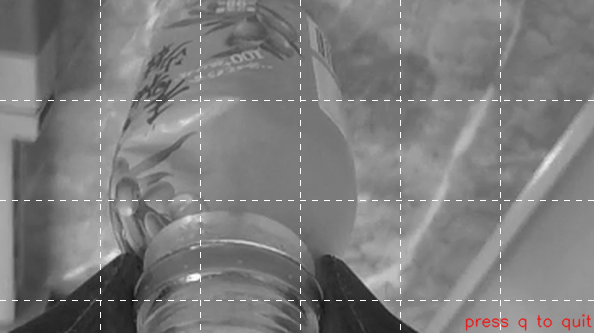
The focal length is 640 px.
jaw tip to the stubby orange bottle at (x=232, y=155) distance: 1.0 inches
